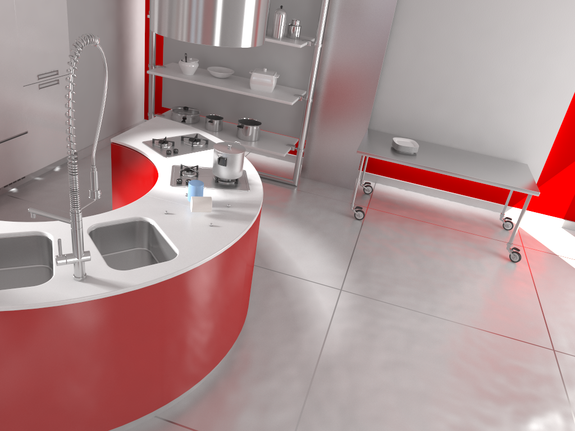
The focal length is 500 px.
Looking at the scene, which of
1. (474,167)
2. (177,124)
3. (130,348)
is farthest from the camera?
(474,167)

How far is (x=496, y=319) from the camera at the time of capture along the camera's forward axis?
363cm

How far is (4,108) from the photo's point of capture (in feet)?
12.8

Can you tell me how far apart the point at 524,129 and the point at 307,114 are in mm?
2030

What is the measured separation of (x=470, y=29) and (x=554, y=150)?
152 centimetres

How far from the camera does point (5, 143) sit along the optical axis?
4.02 metres

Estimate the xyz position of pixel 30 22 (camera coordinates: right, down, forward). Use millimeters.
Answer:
(-2038, -1535, 3951)

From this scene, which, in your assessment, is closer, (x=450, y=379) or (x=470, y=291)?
(x=450, y=379)

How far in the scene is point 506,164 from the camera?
4.62 meters

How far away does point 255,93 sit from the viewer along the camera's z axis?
4650 mm

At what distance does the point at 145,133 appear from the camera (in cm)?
346

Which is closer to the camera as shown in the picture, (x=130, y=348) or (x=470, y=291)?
(x=130, y=348)

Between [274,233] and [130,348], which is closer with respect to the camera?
[130,348]

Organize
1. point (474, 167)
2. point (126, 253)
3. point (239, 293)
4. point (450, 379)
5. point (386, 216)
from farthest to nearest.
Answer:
point (386, 216)
point (474, 167)
point (450, 379)
point (239, 293)
point (126, 253)

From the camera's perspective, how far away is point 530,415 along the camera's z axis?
9.39 feet

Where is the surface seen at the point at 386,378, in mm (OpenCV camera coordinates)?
(584, 967, 2951)

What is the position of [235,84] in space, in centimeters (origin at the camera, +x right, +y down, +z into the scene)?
(-50, -127, 483)

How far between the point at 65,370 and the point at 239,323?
1.08 meters

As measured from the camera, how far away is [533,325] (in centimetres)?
362

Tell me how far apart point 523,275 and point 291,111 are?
2.71 m

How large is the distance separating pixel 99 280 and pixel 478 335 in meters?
2.59

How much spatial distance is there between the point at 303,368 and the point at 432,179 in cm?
315

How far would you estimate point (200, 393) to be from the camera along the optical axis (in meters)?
2.66
